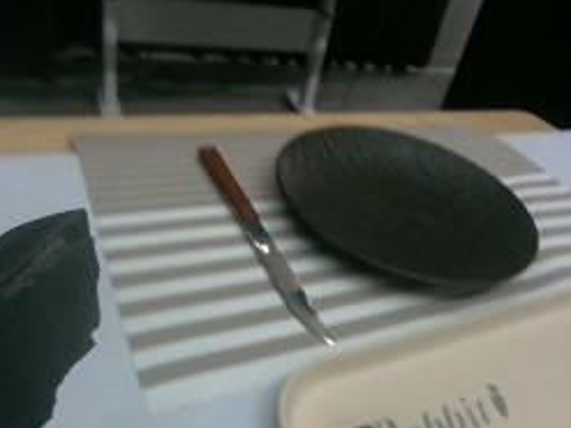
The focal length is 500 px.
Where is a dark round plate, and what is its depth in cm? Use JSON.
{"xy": [408, 202], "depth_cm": 40.9}
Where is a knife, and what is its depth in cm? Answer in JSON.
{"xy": [262, 241], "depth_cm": 33.7}
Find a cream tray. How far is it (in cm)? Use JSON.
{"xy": [500, 396], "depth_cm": 27.4}
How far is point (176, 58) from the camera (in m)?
2.215
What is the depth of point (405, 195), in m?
0.417
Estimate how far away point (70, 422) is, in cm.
21.7
